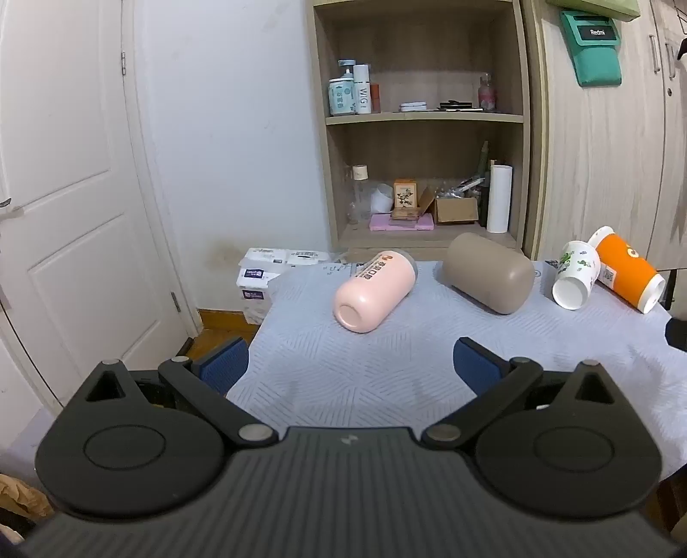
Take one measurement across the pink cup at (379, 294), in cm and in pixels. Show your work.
Physical span ≈ 5.8 cm
Endpoints: (357, 272), (393, 308)
Span in pixels = √((393 − 357)² + (308 − 272)²) = 51 px
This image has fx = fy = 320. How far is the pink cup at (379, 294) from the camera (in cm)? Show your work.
Depth = focal length × physical span / span in pixels = 320 × 5.8 / 51 = 36.4 cm
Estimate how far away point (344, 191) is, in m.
0.860
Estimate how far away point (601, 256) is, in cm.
36.0
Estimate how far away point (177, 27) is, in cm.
86.8
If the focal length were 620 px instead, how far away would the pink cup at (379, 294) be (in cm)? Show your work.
Depth = focal length × physical span / span in pixels = 620 × 5.8 / 51 = 70.5 cm
